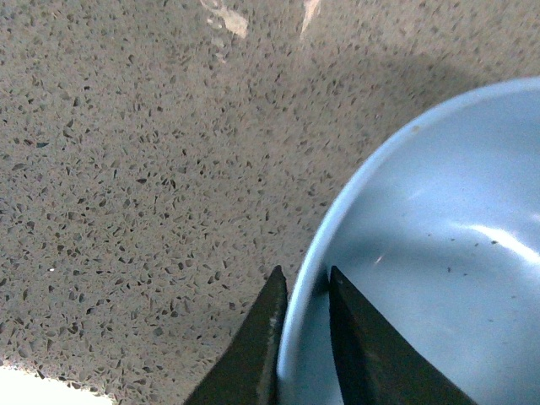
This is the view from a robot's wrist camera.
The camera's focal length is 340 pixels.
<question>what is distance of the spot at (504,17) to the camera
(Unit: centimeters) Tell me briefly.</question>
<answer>The camera sees the spot at (504,17) at a depth of 14.4cm.</answer>
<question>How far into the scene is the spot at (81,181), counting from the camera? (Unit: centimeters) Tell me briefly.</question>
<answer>From the viewpoint of this photo, the spot at (81,181) is 12.4cm away.</answer>
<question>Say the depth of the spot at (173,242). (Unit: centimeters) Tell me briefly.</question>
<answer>The spot at (173,242) sits 12.2cm from the camera.</answer>
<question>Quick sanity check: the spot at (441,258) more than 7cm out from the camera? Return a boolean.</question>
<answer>true</answer>
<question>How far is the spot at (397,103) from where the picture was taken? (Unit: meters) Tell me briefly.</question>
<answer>Along the camera's viewing axis, the spot at (397,103) is 0.135m out.</answer>
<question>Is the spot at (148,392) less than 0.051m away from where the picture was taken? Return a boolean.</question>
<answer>false</answer>
